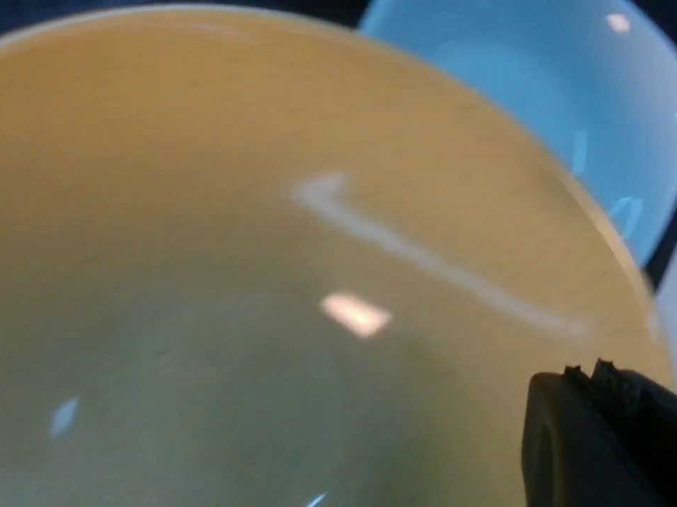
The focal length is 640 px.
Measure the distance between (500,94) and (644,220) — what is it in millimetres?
81

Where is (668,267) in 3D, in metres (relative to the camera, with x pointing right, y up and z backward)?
(0.138, -0.006, -0.265)

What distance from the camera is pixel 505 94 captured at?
0.799ft

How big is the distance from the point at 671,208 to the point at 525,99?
0.256 ft

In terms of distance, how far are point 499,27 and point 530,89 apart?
0.026 meters

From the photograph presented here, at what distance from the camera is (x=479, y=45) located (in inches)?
9.44

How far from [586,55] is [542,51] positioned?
0.019 meters

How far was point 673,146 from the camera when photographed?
0.854 ft

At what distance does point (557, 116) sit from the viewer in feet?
0.817

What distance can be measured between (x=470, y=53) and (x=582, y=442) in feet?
0.589

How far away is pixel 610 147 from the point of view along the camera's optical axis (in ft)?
0.836

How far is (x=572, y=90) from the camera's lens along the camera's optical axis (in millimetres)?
250

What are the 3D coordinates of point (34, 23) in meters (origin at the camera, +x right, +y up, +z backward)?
(-0.094, 0.071, -0.200)

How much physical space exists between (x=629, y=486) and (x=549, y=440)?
0.023 meters

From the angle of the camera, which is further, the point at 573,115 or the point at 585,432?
the point at 573,115

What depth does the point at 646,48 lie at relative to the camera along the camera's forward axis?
0.256m

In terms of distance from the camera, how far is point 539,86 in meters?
0.246

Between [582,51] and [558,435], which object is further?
[582,51]

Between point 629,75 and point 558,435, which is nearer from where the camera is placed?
point 558,435

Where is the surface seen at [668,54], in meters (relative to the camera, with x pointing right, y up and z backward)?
(0.134, 0.081, -0.258)

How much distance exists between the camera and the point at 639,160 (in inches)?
10.13
